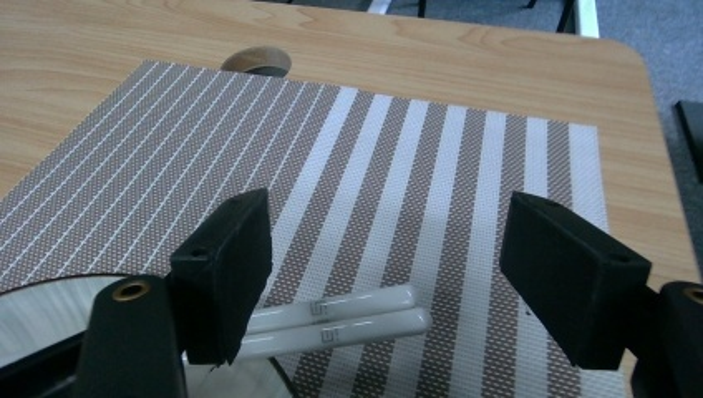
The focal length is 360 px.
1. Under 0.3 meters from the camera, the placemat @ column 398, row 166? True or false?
True
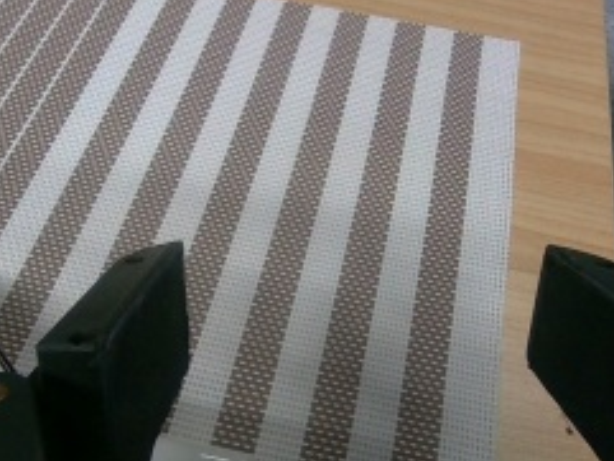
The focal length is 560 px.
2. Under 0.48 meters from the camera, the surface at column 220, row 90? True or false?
True
